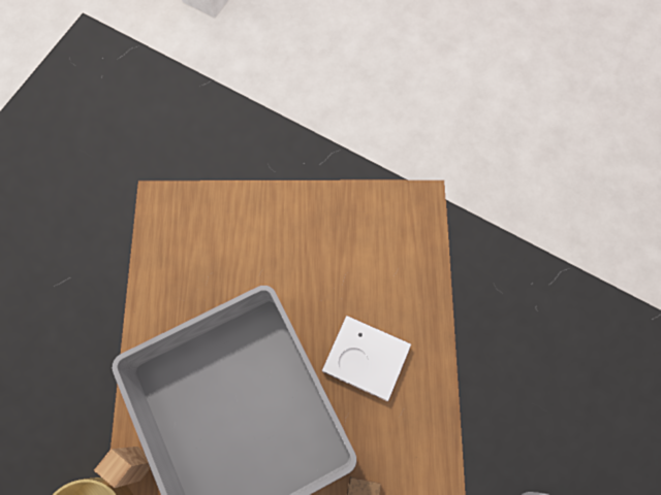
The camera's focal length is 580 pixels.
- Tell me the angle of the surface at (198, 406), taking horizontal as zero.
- 0 deg
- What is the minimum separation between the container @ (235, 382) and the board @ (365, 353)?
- 0.01 metres
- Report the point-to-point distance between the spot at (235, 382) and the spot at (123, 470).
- 0.17 metres
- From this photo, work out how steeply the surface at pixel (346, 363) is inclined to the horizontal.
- 0 deg
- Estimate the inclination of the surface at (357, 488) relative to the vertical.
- 90 deg
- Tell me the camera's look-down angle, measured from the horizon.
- 73 deg
